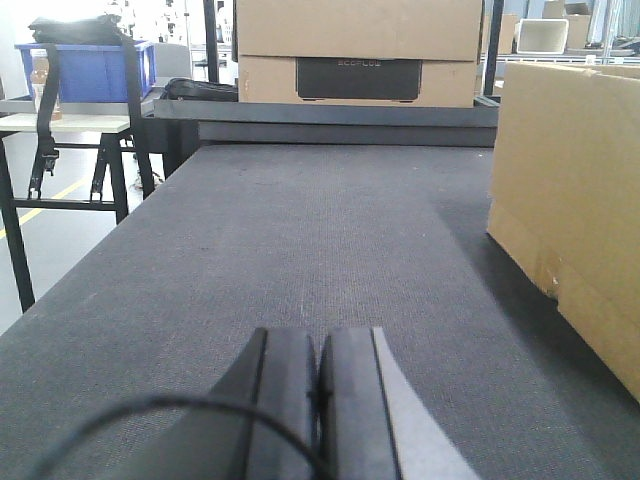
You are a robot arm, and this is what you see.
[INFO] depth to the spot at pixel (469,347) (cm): 38.3
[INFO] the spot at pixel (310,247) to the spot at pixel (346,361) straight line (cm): 46.6
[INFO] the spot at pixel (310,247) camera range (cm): 55.8
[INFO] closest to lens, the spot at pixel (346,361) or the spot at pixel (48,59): spot at pixel (346,361)
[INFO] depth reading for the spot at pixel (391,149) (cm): 98.5
